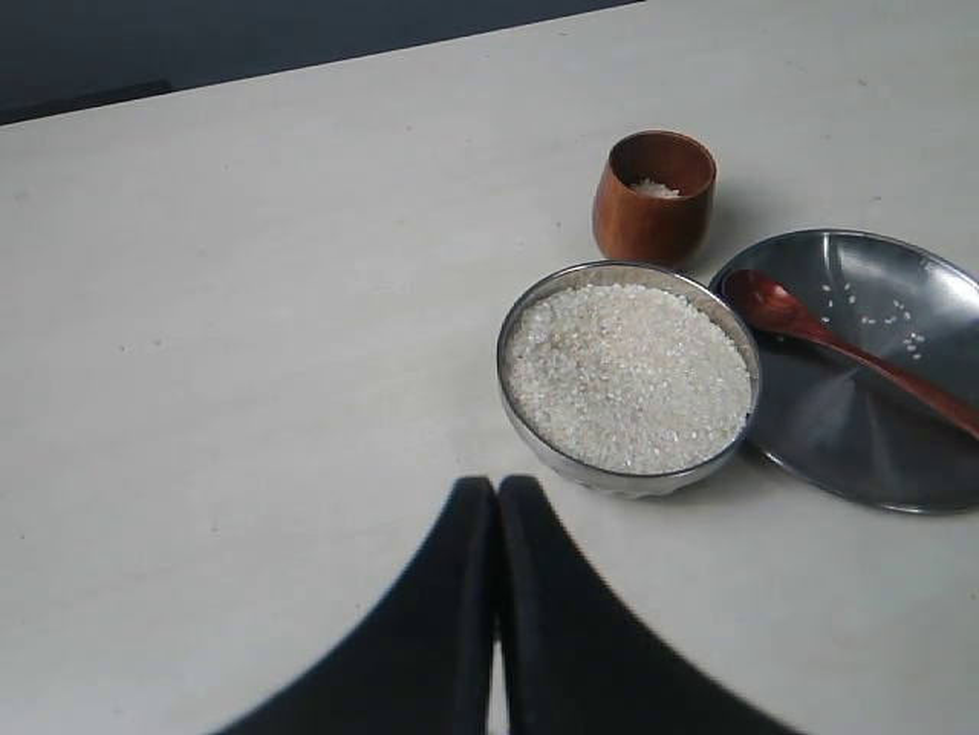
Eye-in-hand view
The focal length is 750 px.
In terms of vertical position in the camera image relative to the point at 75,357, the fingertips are further down.
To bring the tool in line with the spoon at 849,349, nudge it right.
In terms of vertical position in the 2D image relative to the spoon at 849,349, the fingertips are further down.
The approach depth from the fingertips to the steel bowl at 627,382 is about 27.6 cm.
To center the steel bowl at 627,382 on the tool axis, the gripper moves 7.6 cm right and 9.8 cm down.
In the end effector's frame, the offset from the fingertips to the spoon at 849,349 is 21.5 cm right, 9.6 cm down and 32.0 cm forward.
